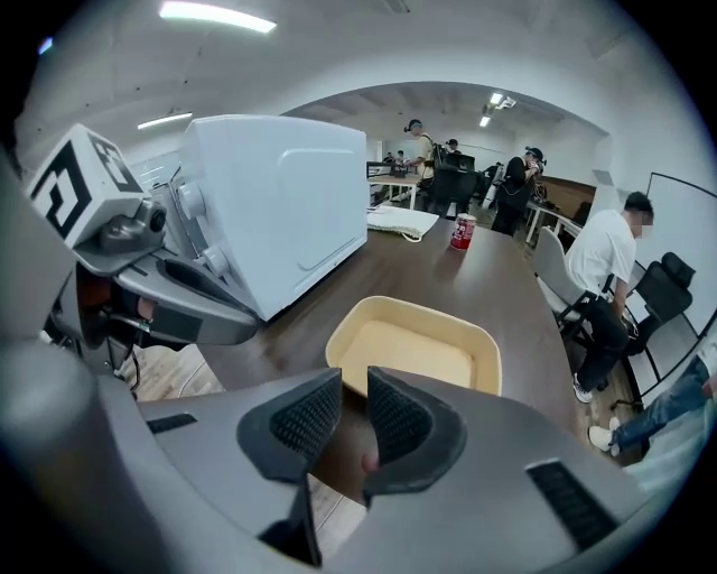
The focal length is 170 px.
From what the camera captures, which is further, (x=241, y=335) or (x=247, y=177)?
(x=247, y=177)

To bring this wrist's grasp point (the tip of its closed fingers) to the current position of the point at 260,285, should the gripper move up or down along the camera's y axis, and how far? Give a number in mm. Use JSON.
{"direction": "up", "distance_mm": 50}

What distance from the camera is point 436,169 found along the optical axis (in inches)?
55.76

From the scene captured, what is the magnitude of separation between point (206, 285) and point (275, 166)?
5.56 inches

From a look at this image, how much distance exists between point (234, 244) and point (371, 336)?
188 millimetres

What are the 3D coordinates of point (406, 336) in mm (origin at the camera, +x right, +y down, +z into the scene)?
(61, 65, 196)

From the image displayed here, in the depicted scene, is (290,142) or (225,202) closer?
(225,202)

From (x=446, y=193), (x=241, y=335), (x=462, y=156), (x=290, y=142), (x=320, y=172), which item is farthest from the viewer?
(x=446, y=193)

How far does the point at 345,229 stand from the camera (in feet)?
1.029

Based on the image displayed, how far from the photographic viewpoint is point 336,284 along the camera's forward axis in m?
0.300

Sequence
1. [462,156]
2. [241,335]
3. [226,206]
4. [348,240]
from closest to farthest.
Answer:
[241,335]
[226,206]
[348,240]
[462,156]

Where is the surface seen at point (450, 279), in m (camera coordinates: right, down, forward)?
(0.184, -0.007, 0.302)

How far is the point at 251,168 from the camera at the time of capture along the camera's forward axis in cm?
13.4

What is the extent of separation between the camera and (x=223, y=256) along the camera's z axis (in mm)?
164

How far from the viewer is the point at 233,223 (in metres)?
0.141

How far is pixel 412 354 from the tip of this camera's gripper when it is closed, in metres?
0.103

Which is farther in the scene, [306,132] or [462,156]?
[462,156]

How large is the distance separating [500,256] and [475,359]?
1.231ft

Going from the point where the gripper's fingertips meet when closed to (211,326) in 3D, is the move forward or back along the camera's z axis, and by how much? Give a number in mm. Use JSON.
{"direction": "back", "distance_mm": 20}

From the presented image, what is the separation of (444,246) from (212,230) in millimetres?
473

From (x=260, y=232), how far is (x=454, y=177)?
6.181ft

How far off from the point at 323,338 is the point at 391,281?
15.7cm

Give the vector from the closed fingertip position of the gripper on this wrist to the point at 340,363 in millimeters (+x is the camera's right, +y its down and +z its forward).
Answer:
(-11, 37, 71)

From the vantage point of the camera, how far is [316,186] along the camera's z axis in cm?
21.7

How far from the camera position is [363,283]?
301mm

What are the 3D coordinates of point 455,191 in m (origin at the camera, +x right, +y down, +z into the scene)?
(1.022, -0.946, 1.468)

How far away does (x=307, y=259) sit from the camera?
0.816ft
